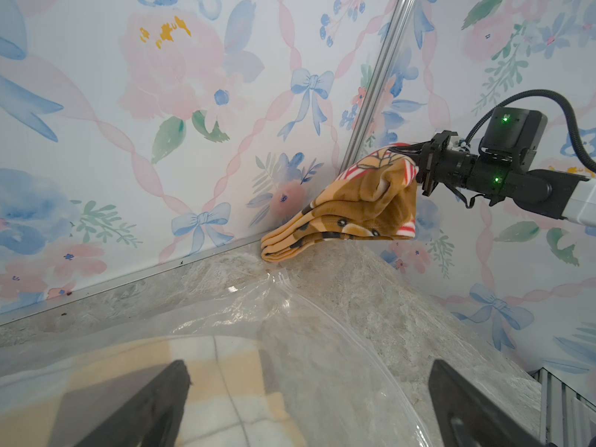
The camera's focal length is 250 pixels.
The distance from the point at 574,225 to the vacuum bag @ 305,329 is 61.3 centimetres.
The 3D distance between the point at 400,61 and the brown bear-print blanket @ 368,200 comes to 51.3 centimetres.
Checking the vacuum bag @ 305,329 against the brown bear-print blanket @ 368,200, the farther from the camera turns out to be the vacuum bag.
